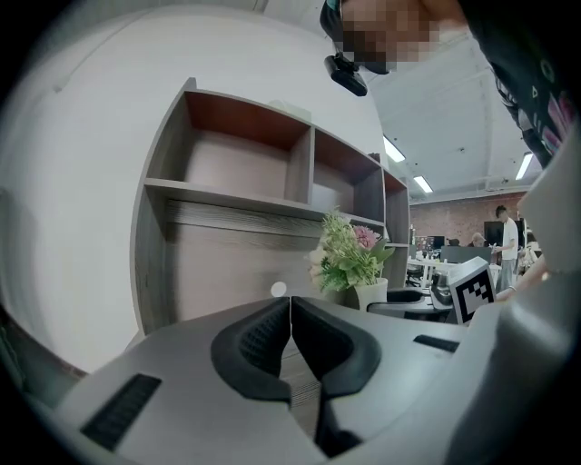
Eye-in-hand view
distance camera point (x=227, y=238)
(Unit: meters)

0.335 m.

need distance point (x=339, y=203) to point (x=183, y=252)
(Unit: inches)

Approximately 21.1 in.

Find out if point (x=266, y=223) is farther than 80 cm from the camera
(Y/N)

N

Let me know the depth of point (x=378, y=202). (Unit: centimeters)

About 44.5 cm from the camera.

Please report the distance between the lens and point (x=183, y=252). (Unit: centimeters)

Somewhere near 29.0 cm.

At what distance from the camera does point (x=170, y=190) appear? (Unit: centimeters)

The camera is 19.4 cm from point (x=170, y=190).

